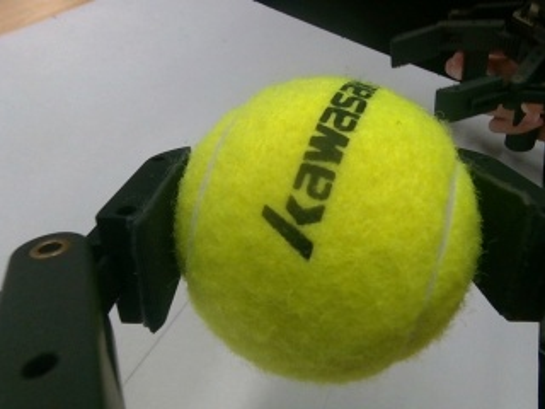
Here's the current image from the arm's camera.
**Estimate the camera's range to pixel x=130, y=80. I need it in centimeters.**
33.9 cm

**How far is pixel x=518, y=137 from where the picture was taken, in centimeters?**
32.0 cm

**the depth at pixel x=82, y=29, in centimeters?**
38.3 cm

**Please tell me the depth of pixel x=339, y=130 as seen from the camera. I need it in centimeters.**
7.1 cm

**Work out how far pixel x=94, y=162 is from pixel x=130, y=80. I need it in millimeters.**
106 mm

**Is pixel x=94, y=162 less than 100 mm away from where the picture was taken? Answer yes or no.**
no

